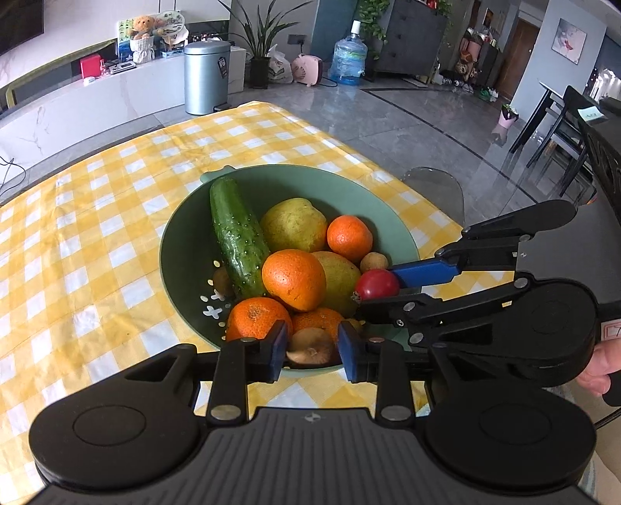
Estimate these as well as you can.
Distance between the spot at (116, 365) and the spot at (389, 179) please
(Unit: inches) Digits only. -> 17.2
Compared with the spot at (307, 236), is the spot at (389, 179) closer to the camera? (yes/no) -> No.
closer to camera: the spot at (497, 267) or the spot at (290, 180)? -> spot at (497, 267)
